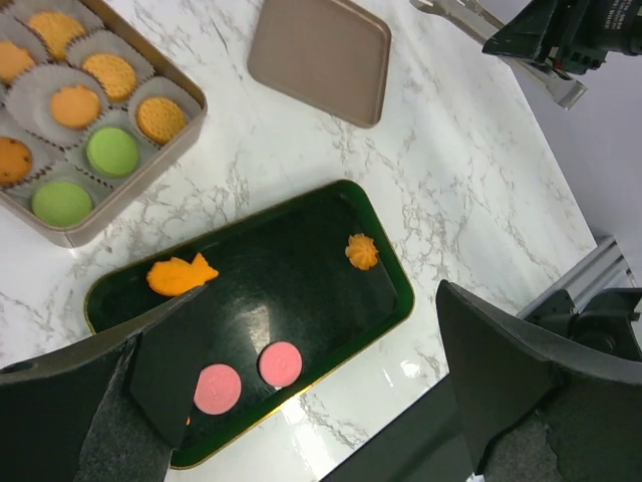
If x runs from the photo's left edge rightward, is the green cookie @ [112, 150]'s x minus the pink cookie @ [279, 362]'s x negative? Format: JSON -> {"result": "yes"}
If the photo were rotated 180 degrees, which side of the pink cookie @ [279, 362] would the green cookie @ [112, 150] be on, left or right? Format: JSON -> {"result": "right"}
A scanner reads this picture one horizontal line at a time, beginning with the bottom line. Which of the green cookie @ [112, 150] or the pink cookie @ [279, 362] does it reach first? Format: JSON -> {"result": "the pink cookie"}
